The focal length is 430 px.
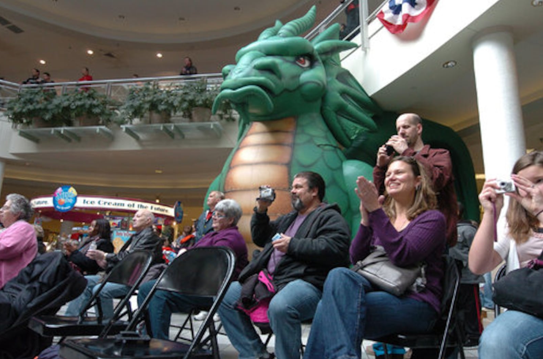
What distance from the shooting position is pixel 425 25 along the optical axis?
4600 mm

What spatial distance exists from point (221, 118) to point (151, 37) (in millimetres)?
6899

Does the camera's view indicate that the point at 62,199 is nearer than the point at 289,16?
Yes

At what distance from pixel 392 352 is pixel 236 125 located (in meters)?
6.80

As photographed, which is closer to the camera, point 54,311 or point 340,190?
point 54,311

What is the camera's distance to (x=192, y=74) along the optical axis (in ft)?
35.5

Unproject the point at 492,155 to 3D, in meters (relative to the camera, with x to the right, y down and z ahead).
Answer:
(1.98, -0.22, 3.87)

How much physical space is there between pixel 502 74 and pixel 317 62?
184 centimetres

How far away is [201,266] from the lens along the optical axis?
6.26ft

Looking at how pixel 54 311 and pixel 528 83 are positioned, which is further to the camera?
pixel 528 83

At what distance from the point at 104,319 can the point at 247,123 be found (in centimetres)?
290

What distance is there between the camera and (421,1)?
4510mm

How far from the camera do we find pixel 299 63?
465 cm

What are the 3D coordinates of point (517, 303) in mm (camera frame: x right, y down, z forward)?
(721, 364, 1261)

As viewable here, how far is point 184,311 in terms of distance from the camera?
9.21 feet

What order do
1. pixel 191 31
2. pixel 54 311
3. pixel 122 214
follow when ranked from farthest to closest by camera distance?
pixel 191 31, pixel 122 214, pixel 54 311

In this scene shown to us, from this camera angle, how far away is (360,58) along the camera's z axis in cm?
583

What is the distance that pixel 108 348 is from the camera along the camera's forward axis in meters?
1.52

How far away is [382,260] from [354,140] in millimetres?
3492

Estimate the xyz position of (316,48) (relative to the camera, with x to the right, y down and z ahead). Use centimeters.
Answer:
(52, -155, 507)

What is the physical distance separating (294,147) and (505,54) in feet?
7.12

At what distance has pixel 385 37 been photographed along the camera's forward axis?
5.22 metres

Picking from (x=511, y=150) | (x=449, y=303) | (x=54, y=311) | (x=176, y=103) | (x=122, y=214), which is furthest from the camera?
(x=122, y=214)
